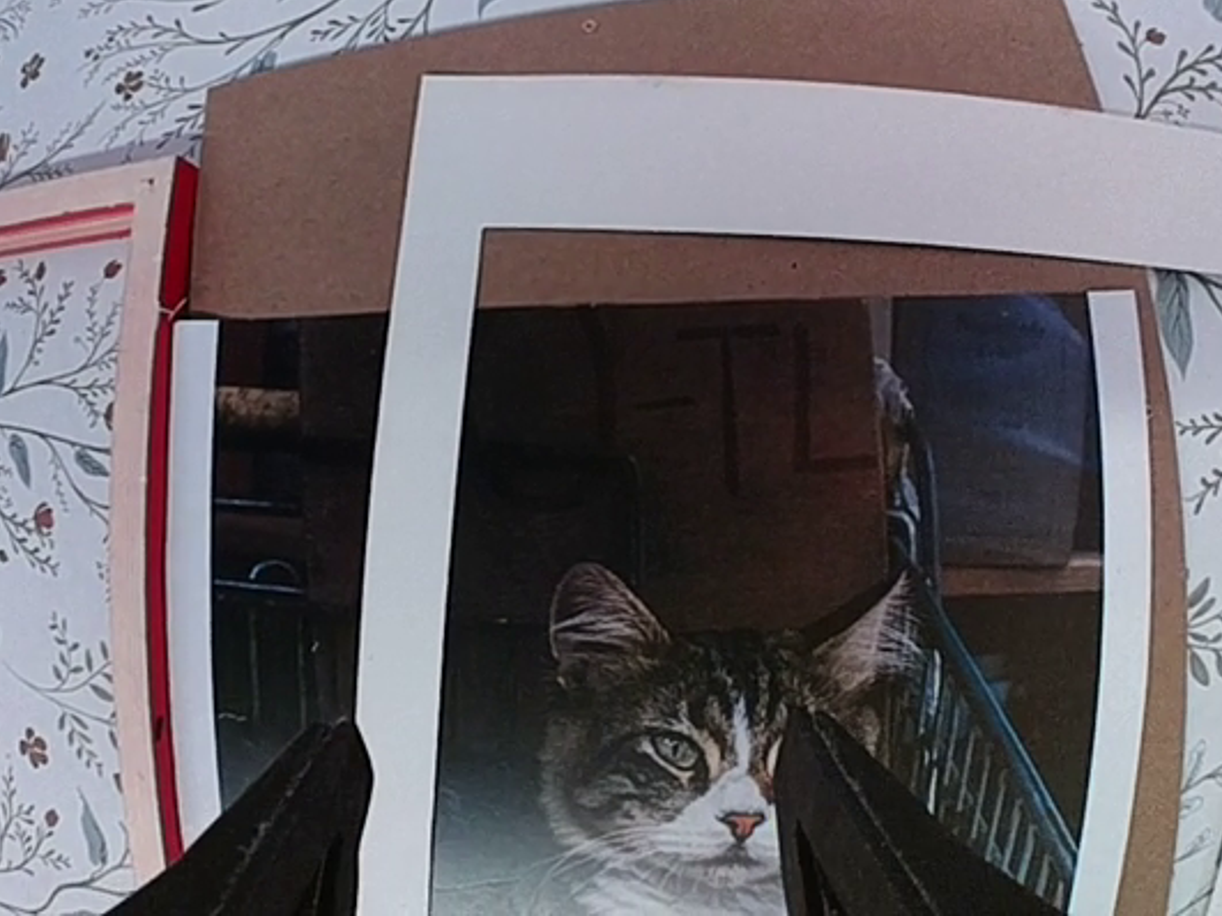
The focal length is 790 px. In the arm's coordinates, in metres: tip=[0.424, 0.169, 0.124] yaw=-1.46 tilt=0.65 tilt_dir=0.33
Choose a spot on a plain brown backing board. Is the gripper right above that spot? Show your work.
Plain brown backing board: at (622, 54)
Spot straight below the gripper: (634, 632)
Offset right in the picture ≈ 0.004 m
Offset up in the picture ≈ 0.171 m
Picture right, in the arm's axes = (cos(yaw), sin(yaw)) = (cos(-1.46), sin(-1.46)) = (0.111, -0.994)
Picture up, in the arm's axes = (-sin(yaw), cos(yaw)) = (0.994, 0.111)
Move = offset right · picture right + offset up · picture up = 0.004 · (0.111, -0.994) + 0.171 · (0.994, 0.111) = (0.170, 0.015) m
Goal = tip + move = (0.424, 0.169) + (0.170, 0.015) = (0.594, 0.184) m
Distance to move = √(0.170² + 0.015²) = 0.171 m
Lined up (within 0.02 m)? 0.171 ≥ 0.02, so no
